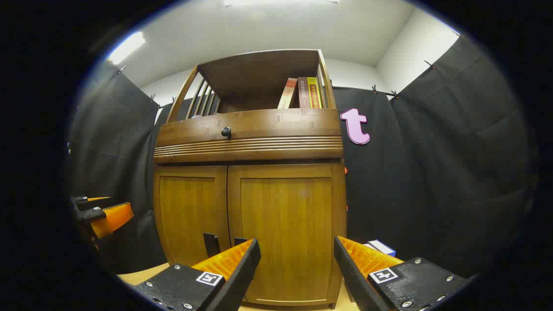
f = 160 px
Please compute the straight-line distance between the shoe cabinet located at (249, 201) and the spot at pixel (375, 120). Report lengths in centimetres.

Approximately 113.5cm.

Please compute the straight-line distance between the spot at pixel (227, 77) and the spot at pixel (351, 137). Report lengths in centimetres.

Approximately 88.6cm.

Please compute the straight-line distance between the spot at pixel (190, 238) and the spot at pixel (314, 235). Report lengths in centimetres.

Approximately 35.1cm.

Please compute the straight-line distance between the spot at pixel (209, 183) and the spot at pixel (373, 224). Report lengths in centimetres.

Approximately 99.7cm.

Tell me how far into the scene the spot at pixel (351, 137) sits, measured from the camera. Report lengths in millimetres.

I'd estimate 984mm.

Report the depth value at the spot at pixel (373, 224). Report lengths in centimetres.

Its depth is about 78.0cm.

